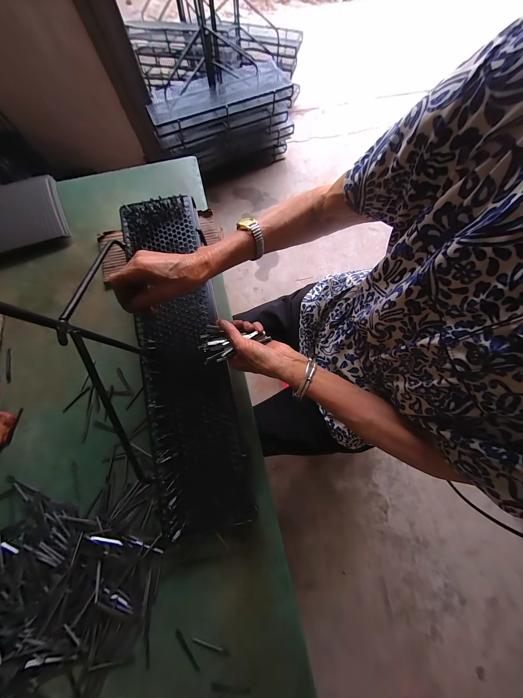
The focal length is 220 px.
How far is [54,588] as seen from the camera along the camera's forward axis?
360 millimetres

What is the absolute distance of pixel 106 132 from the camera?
1.08 meters

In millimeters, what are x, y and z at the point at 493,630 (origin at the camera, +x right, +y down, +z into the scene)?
(879, 1062, 845)

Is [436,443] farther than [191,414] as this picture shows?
No

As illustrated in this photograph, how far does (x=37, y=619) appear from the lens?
0.35 metres

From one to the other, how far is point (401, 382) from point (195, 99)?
4.700 feet

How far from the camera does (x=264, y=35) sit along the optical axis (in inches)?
46.62

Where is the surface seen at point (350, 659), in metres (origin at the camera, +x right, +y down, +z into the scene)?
(0.320, 1.113, 0.802)

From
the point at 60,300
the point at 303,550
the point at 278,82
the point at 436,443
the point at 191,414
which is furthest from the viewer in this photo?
the point at 278,82

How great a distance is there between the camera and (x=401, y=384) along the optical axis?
27.4cm

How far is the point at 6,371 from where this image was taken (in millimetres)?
445

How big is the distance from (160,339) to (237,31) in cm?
176.6

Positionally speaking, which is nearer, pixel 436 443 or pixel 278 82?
pixel 436 443

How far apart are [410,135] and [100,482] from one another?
2.112 ft

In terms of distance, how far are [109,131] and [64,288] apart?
1.14 meters

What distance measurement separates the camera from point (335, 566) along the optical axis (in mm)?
883

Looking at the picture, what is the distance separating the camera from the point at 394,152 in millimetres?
221

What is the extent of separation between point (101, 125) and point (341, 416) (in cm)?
162.3

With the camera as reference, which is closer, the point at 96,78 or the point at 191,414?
the point at 191,414

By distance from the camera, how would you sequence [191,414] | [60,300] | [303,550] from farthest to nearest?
[303,550] → [60,300] → [191,414]

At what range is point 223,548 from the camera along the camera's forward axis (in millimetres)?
385

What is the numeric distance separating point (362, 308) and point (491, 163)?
184 mm

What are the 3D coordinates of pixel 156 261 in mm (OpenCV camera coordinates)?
(-136, -114, 291)
